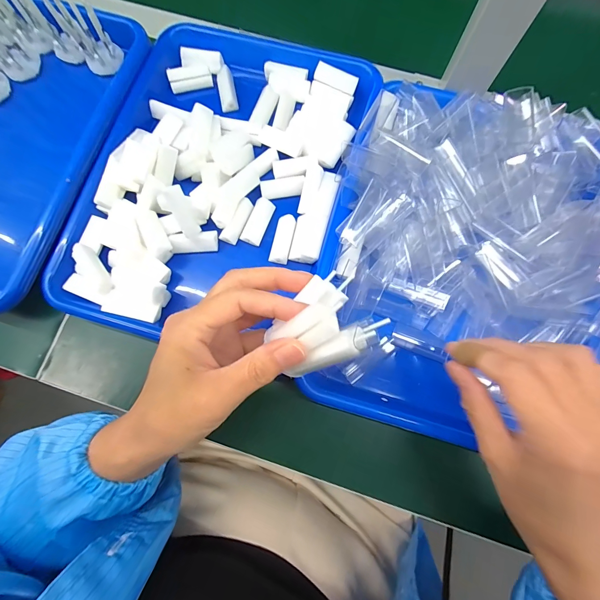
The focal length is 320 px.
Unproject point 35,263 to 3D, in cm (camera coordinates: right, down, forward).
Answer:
(-23.7, -3.3, 28.2)

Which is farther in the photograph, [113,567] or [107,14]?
[107,14]

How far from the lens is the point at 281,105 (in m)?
0.33

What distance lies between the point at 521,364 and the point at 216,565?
270 mm

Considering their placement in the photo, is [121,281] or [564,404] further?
[121,281]

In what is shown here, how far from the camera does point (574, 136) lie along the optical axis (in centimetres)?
29.1

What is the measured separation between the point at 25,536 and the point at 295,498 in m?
0.23

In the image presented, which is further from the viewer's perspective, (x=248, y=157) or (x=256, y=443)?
(x=248, y=157)

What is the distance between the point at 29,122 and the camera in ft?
1.21

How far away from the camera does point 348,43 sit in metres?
2.05

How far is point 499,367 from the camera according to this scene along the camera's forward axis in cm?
18.7

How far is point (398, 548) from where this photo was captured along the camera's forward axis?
1.260 ft

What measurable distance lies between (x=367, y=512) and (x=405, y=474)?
14.9 cm

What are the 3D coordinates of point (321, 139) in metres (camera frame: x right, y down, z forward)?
(0.022, -0.163, 0.320)

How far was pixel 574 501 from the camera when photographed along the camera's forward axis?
0.16 metres

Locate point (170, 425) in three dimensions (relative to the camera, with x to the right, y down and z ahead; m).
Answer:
(-0.073, 0.071, 0.179)

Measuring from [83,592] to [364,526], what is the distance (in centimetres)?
31.7

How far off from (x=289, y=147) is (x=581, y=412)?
1.020 feet

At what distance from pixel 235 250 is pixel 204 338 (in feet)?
0.47

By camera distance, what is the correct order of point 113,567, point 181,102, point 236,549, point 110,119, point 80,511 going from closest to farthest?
point 113,567, point 80,511, point 236,549, point 110,119, point 181,102

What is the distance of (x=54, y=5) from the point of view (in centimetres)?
30.7

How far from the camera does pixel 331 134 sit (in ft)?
1.05

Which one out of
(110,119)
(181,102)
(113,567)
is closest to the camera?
(113,567)
